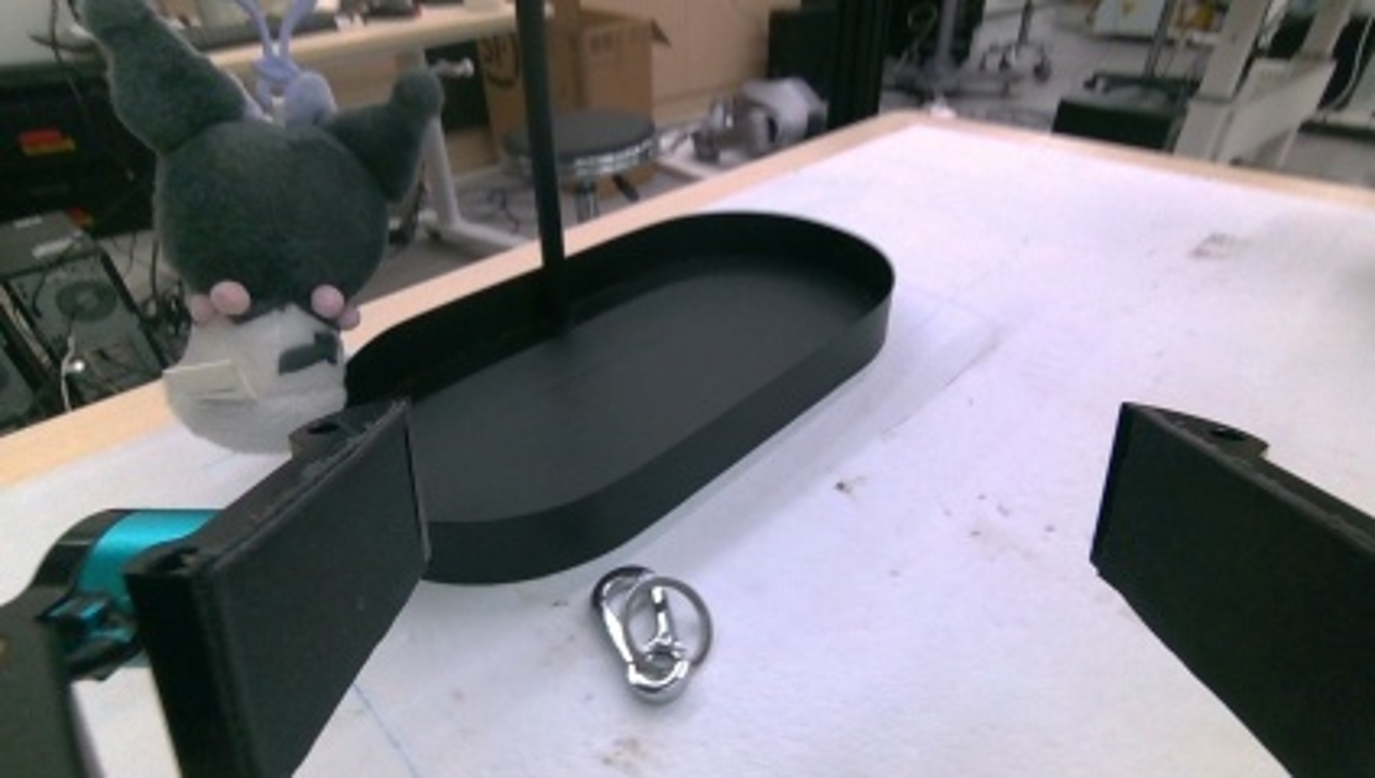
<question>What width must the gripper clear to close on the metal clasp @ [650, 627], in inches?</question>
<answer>1.2 in</answer>
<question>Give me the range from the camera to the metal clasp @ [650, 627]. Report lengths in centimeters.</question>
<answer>22.1 cm</answer>
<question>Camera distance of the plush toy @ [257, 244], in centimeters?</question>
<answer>23.3 cm</answer>
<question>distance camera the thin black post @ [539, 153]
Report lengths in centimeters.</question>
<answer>32.1 cm</answer>
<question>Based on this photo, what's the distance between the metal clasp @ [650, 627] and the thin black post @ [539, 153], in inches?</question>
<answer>8.5 in</answer>
